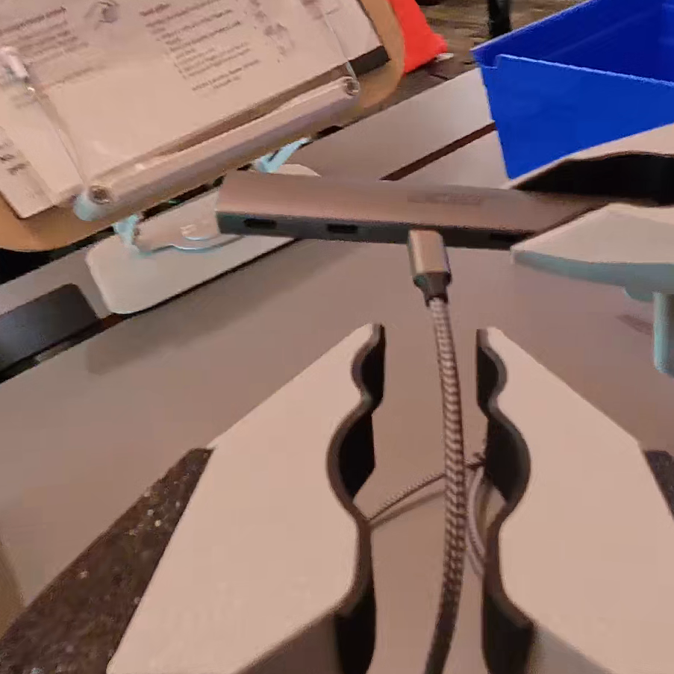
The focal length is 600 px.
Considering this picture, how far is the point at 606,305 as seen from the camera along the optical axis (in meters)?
0.35

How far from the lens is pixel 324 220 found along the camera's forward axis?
16.5 cm

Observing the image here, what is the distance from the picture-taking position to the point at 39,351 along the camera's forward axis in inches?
19.73

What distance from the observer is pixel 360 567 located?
74 millimetres

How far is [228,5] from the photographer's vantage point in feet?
1.48

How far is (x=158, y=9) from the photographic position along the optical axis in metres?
0.44

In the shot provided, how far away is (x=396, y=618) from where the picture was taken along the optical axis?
0.23 metres

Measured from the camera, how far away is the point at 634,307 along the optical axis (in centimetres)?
33.6

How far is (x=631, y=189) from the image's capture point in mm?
172
